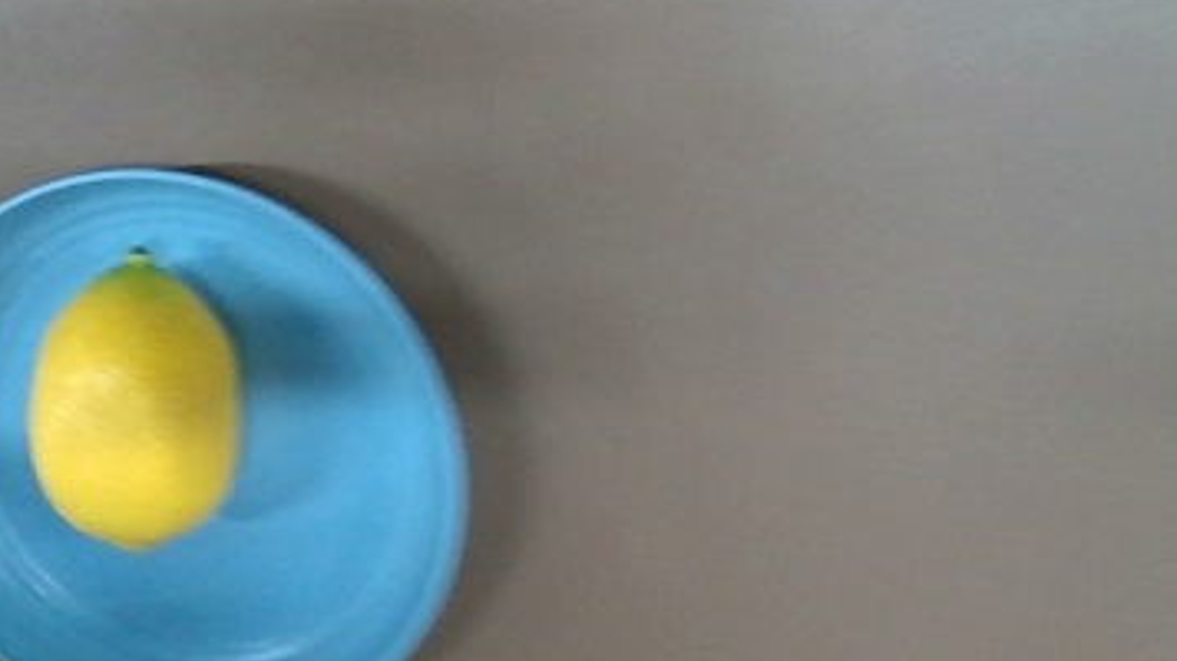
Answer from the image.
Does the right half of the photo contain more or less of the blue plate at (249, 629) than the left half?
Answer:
less
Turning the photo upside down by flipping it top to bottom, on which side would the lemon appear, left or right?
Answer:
left
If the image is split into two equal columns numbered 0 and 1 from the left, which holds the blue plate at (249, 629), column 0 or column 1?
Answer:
column 0
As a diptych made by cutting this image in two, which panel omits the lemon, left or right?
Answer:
right
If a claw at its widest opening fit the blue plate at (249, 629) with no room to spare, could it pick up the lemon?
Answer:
yes
